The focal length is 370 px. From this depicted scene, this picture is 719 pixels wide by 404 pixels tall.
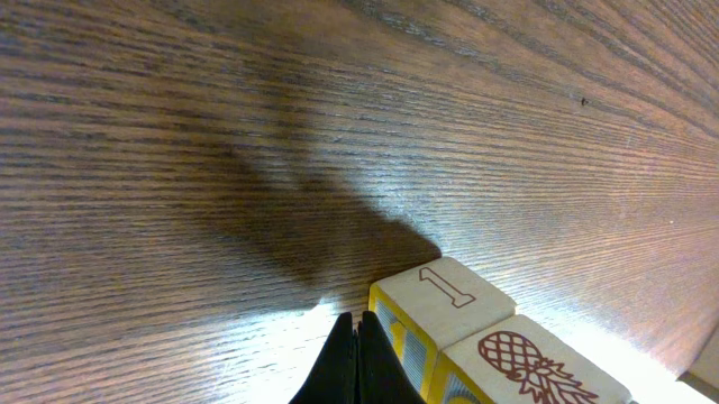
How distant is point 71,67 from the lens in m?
0.06

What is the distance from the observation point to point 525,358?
0.09 metres

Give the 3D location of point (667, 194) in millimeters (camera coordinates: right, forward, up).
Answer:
(190, 223, 5)

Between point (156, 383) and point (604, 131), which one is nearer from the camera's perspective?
point (156, 383)

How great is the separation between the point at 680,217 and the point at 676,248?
41 millimetres

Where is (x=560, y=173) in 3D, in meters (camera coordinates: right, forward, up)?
(0.079, 0.145, 0.012)

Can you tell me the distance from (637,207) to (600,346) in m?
0.12

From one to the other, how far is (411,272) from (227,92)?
0.07 m

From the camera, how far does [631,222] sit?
208 millimetres

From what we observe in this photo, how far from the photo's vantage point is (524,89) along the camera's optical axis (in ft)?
0.38

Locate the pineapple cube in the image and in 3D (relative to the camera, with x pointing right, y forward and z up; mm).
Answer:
(528, 358), at (40, 86, -37)

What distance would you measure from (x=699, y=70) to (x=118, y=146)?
0.25 metres

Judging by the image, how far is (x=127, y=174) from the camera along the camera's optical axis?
65mm

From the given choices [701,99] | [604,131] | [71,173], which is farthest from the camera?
[701,99]

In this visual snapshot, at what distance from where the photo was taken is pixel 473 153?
0.11m

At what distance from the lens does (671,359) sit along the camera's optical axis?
46.4 cm

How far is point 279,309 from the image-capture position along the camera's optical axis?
0.09 m

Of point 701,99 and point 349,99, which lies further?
point 701,99
